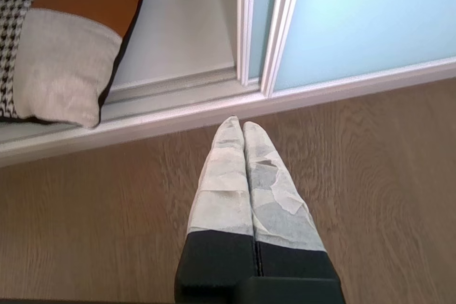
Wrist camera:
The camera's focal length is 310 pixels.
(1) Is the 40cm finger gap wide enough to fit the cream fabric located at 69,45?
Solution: yes
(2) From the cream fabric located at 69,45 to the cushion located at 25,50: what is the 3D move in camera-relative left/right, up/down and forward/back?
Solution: 8.7cm to the left, 0.8cm down and 0.1cm forward
